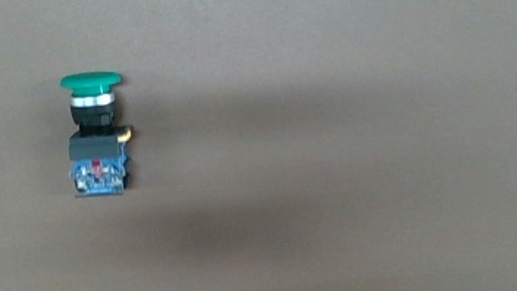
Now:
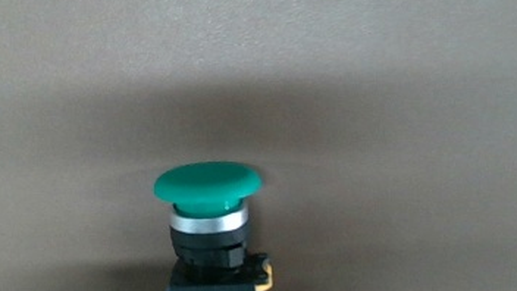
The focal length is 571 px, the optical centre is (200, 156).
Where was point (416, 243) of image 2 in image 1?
[216, 118]
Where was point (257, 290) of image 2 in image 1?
[119, 139]
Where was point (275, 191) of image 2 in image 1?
[134, 88]
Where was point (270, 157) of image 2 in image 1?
[131, 68]
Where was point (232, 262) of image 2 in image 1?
[103, 122]
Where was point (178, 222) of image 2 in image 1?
[72, 101]
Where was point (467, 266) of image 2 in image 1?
[246, 131]
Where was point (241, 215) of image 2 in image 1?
[110, 96]
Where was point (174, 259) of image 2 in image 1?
[77, 131]
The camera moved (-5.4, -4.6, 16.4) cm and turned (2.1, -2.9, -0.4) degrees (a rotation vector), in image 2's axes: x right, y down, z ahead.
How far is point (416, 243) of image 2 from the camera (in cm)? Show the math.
Same point in image 1: (216, 118)
Lens distortion: small
With the camera's turn undone = (216, 118) rotated by (-2.1, 2.9, 0.4) degrees = (245, 139)
Shift in x = 245 − 416 = -171 px
Pixels from centre = 245 − 200 = 45 px
Depth = (focal length × move right − pixels from centre × move ahead) ÷ shift = (571 × (-5.4) − 45 × 16.4) ÷ (-171) = (-3083.4 − 738) ÷ (-171) = -3821.4 ÷ (-171) = 22.3 cm
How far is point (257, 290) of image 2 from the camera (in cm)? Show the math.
Same point in image 1: (119, 139)
Lens distortion: small
With the camera's turn undone = (119, 139) rotated by (-2.1, 2.9, 0.4) degrees = (148, 160)
Shift in y = 160 − 290 = -130 px
Pixels from centre = 160 − 156 = 4 px
Depth = (focal length × move down − pixels from centre × move ahead) ÷ shift = (571 × (-4.6) − 4 × 16.4) ÷ (-130) = (-2626.6 − 65.6) ÷ (-130) = -2692.2 ÷ (-130) = 20.7 cm
